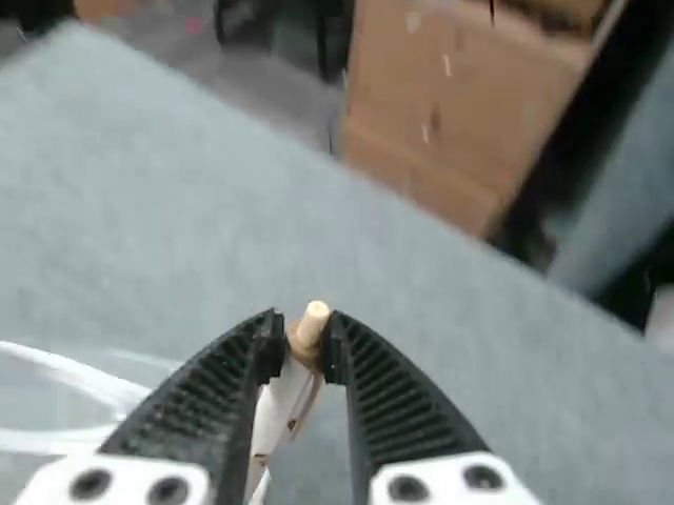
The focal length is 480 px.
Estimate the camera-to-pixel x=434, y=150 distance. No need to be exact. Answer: 117 centimeters
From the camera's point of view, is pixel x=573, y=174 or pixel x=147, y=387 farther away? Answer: Pixel x=573, y=174
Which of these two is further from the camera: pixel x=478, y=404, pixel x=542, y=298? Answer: Pixel x=542, y=298
